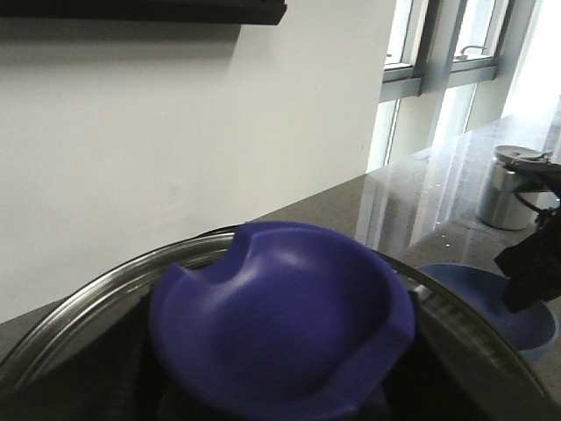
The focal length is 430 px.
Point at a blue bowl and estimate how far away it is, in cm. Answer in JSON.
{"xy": [289, 329], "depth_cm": 10.5}
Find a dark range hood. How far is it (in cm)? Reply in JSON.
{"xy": [258, 12], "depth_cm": 46.4}
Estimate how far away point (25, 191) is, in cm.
41.7
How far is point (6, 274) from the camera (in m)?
0.433
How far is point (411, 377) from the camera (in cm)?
10.0
